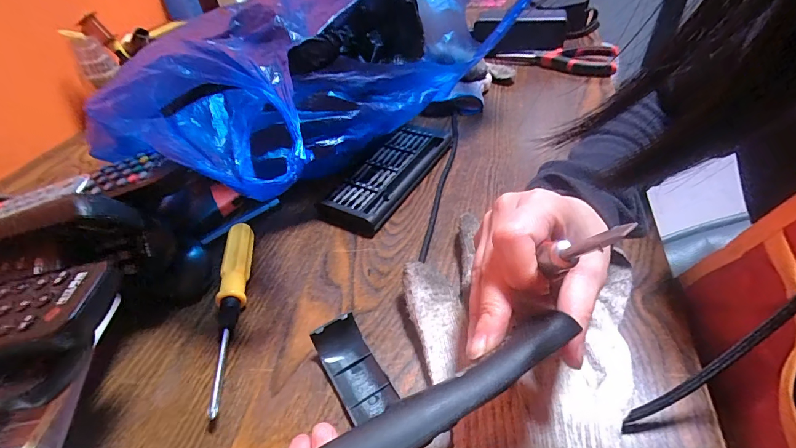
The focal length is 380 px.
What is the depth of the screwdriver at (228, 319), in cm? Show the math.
Edge pixels: (244, 222), (210, 423)
Physical size across the line of sight ≈ 14.3 cm
Size in the image = √((244 - 210)² + (423 - 222)²) = 204 px
Distance = focal length × physical size / size in the image = 380 × 14.3 / 204 = 26.6 cm
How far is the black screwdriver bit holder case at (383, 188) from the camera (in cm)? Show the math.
Edge pixels: (339, 227), (439, 129)
Physical size across the line of sight ≈ 13.7 cm
Size in the image = √((439 - 339)² + (227 - 129)²) = 140 px
Distance = focal length × physical size / size in the image = 380 × 13.7 / 140 = 37.2 cm
